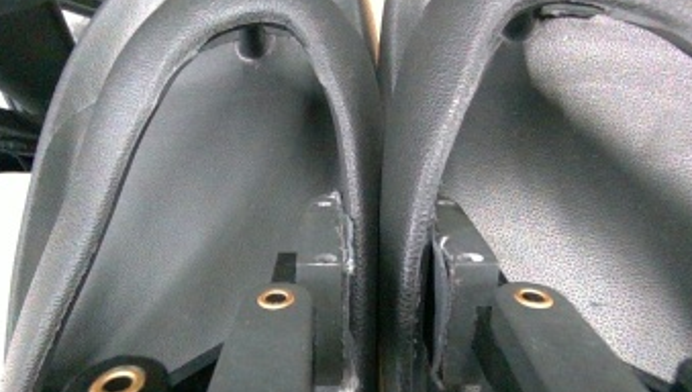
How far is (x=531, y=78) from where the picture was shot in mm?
148

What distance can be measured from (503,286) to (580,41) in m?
0.107

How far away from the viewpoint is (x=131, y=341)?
0.155 meters

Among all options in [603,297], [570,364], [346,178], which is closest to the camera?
[570,364]

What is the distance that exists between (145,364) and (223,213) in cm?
10.6

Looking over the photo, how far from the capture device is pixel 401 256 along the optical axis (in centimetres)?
9.1

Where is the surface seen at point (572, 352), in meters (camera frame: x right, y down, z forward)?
(0.032, 0.022, 0.062)

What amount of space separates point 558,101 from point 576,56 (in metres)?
0.015

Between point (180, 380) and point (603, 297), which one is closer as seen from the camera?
point (180, 380)

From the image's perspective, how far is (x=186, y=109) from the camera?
17.0 centimetres

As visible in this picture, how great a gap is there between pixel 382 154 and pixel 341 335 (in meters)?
0.053

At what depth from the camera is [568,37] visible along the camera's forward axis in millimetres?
145

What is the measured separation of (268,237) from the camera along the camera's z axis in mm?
154

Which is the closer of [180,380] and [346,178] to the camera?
[180,380]

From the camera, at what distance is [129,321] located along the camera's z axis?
0.518 ft

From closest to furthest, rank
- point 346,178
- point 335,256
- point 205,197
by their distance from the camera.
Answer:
point 335,256 → point 346,178 → point 205,197

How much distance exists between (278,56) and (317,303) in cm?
11.3

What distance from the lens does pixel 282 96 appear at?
0.547 ft

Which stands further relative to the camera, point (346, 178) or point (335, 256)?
point (346, 178)

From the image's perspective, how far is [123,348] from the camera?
0.153 metres

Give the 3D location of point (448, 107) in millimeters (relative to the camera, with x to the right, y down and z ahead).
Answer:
(21, -18, 91)

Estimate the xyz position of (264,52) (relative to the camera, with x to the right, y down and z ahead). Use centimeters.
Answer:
(-3.1, -5.4, 16.7)

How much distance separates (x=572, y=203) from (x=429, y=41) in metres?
0.076
